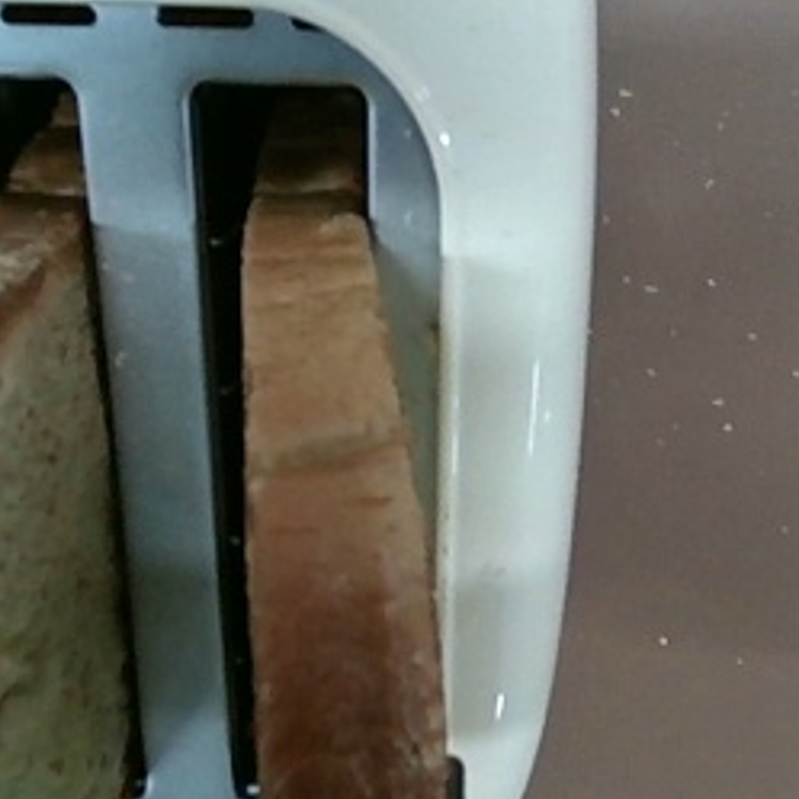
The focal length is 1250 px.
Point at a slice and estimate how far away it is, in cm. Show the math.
Pixel: (348, 665)
Edge pixels: (249, 503), (416, 493)
Span in the image = sqrt((416 - 249)^2 + (503 - 493)^2) = 167 px
Physical span ≈ 1.7 cm
Depth = focal length * physical span / span in the image = 1250 * 1.7 / 167 = 12.7 cm
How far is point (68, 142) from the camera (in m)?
0.196
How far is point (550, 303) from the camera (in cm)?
18.2
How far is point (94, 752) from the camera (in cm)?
19.9
